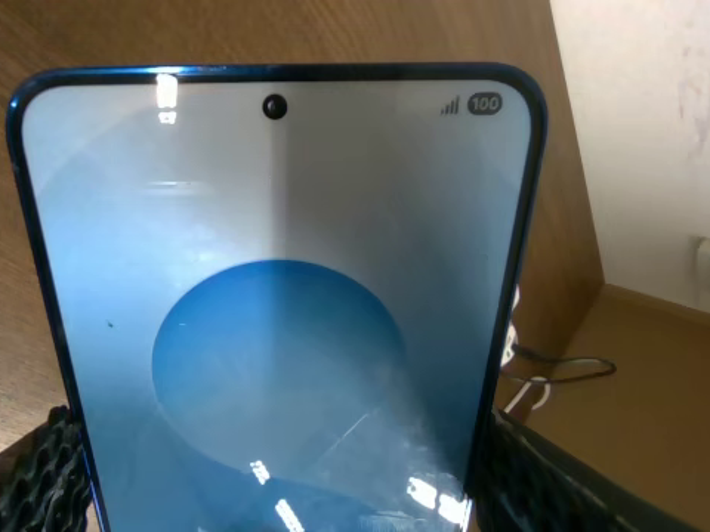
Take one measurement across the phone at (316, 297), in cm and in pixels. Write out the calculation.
Actual span ≈ 7.7 cm
Opposite edges: (45, 300), (512, 296)
Span in pixels = sqrt((512 - 45)^2 + (300 - 296)^2) = 467 px
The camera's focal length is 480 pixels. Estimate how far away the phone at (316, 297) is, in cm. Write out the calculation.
Depth = focal length * actual span / span in pixels = 480 * 7.7 / 467 = 7.9 cm
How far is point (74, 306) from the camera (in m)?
0.08
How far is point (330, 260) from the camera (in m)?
0.08
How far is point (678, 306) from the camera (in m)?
0.83
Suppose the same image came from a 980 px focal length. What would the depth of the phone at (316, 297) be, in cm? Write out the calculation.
Depth = focal length * actual span / span in pixels = 980 * 7.7 / 467 = 16.2 cm
